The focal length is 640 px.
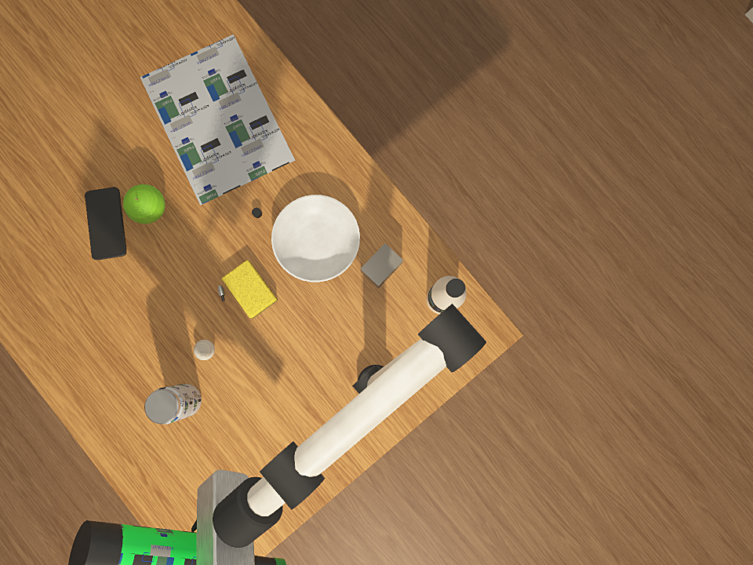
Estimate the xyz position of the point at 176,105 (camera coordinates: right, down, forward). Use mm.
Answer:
(-406, -360, 1304)

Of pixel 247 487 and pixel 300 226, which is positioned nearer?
pixel 247 487

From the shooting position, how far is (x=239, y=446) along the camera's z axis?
48.51 inches

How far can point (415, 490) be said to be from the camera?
79.80 inches

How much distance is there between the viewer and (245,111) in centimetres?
130.3

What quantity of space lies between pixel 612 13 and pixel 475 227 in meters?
0.887

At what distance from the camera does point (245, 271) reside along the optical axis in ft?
4.077

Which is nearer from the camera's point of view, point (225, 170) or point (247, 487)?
point (247, 487)

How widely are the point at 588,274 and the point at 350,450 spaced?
1.199m

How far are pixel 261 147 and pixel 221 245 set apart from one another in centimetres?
21.4

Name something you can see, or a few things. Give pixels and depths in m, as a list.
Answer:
- block (381, 265): 1.217 m

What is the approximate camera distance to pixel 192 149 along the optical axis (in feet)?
4.245

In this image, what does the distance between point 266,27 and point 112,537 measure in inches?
71.61

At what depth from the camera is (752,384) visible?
2065 millimetres

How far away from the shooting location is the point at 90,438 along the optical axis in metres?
1.233

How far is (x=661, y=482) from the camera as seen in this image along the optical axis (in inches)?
80.00

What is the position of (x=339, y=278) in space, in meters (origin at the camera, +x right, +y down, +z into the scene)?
(-0.074, -0.007, 1.267)
